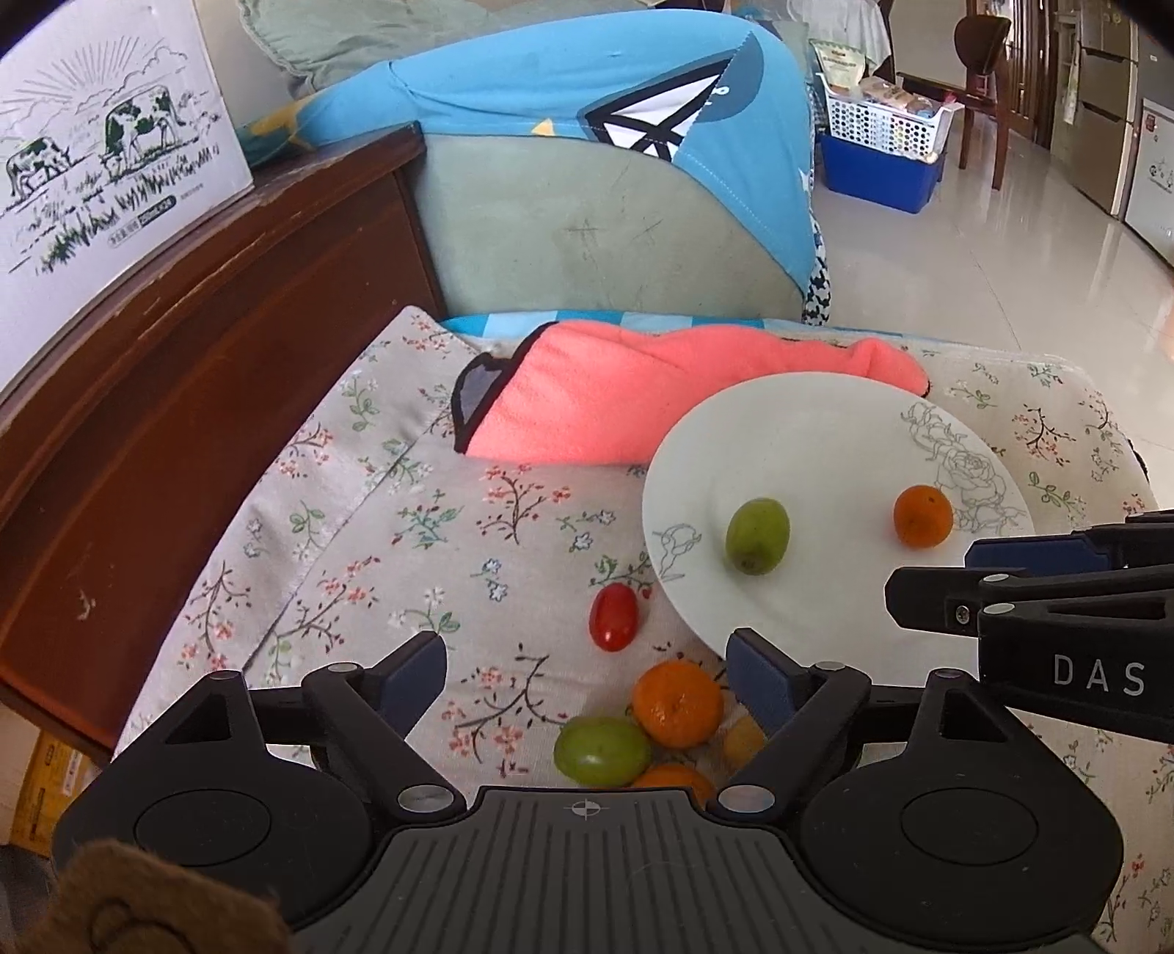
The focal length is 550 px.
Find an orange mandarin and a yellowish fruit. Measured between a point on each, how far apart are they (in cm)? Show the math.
Orange mandarin: at (677, 703), depth ≈ 18.2 cm
Yellowish fruit: at (742, 739), depth ≈ 17.3 cm
Difference across the image ≈ 2.5 cm
Depth difference = 18.2 - 17.3 = 0.9 cm
Distance = √(difference across the image² + depth difference²) = √(2.5² + 0.9²) = 2.7 cm
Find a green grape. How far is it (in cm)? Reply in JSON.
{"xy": [601, 750], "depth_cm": 17.6}
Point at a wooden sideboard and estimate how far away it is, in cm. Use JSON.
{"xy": [182, 353], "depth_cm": 22.2}
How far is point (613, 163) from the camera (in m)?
0.33
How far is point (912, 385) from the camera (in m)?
0.29
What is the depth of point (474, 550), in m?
0.27
